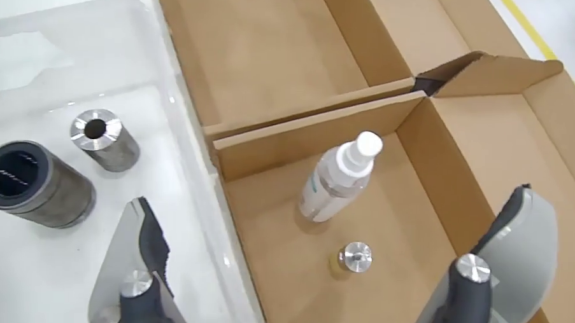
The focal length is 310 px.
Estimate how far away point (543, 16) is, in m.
1.597
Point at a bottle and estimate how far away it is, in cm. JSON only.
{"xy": [338, 175], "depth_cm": 20.4}
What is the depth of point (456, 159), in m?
0.288
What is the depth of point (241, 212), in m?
0.286
